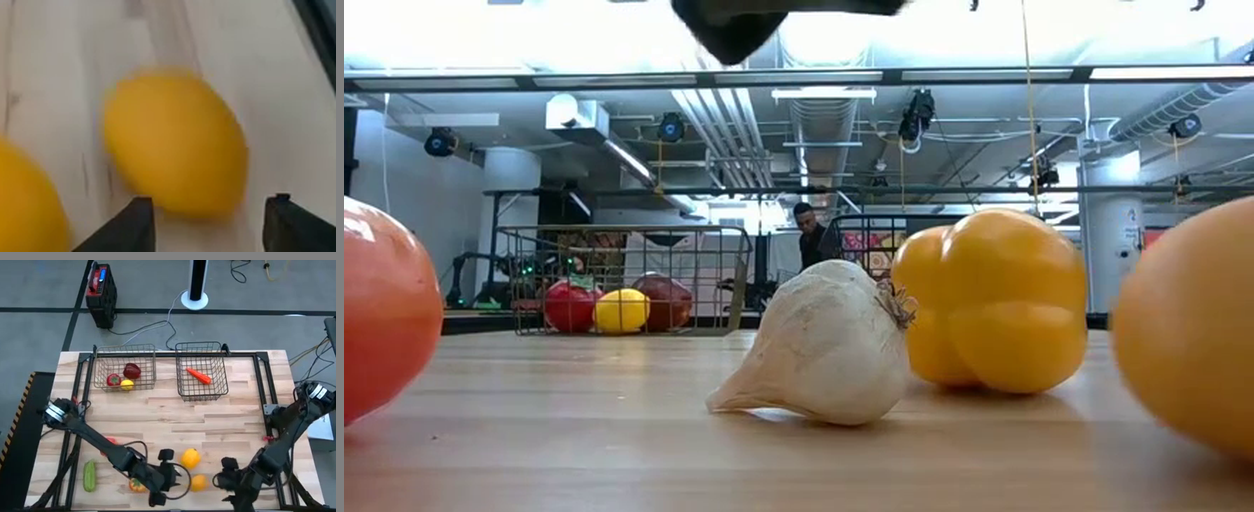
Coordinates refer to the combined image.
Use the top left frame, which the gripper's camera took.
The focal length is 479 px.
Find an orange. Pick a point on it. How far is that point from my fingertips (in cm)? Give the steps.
Where the fingertips would meet: pixel (211, 217), depth ≈ 11.0 cm
Orange: pixel (174, 139), depth ≈ 20.7 cm
Forward = object depth − fingertip depth = 20.7 − 11.0 = 9.7 cm
Right of the fingertips ≈ -0.7 cm
Down from the fingertips ≈ -1.7 cm
Straight-line distance = √(forward² + right² + down²) = √(9.7² + (-0.7)² + (-1.7)²) = 9.9 cm
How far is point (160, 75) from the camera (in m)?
0.23
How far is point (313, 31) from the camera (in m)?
0.30
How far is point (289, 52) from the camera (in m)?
0.29
